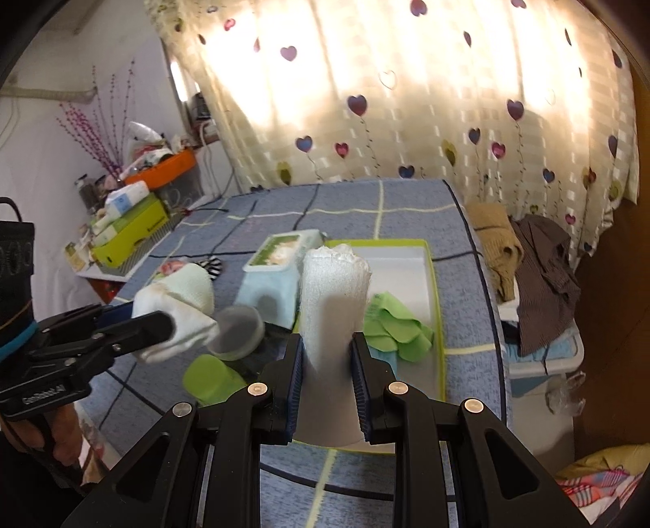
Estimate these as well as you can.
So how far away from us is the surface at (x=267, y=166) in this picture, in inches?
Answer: about 27.4 inches
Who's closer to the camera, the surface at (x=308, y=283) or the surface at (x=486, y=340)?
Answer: the surface at (x=308, y=283)
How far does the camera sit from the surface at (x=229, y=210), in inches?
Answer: about 26.3 inches
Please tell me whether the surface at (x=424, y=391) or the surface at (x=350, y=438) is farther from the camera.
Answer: the surface at (x=424, y=391)
